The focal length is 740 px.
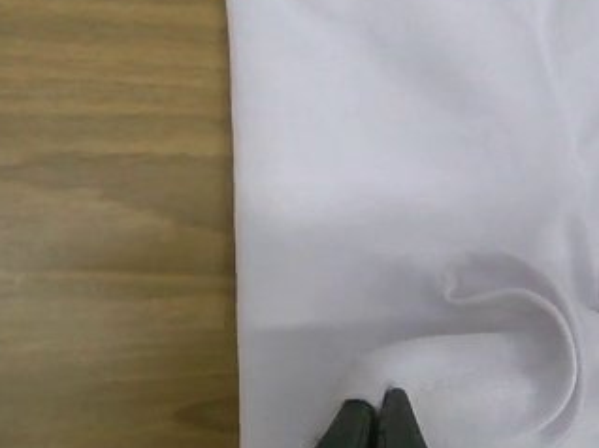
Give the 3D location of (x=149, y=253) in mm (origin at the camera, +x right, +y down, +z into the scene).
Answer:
(-44, 9, 231)

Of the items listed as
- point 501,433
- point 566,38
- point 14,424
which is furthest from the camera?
point 566,38

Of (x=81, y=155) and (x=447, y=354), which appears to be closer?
(x=447, y=354)

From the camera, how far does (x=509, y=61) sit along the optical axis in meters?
0.237

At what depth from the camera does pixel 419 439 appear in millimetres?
107

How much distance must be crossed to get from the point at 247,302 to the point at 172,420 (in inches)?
1.70

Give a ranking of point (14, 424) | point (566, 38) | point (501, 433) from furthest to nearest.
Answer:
point (566, 38) → point (14, 424) → point (501, 433)

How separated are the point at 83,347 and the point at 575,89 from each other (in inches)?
7.01

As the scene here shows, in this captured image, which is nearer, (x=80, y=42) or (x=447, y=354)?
(x=447, y=354)

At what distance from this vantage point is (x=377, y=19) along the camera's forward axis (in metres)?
0.235

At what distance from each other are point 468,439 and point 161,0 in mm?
159

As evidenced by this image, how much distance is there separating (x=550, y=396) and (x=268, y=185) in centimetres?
10.8

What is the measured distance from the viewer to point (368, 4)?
0.235m

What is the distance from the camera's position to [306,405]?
0.229 metres

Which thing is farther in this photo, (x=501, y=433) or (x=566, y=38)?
(x=566, y=38)

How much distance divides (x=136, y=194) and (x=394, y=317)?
0.086 metres

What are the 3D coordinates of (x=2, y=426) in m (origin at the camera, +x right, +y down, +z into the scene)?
(-0.085, 0.059, 0.220)

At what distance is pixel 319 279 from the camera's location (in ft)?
0.753

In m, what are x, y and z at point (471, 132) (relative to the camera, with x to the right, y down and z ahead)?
(0.055, -0.029, 0.236)

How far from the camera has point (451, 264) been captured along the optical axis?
0.232 m

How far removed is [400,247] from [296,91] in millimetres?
57

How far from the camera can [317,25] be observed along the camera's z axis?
0.770 feet

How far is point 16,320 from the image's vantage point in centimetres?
22.3
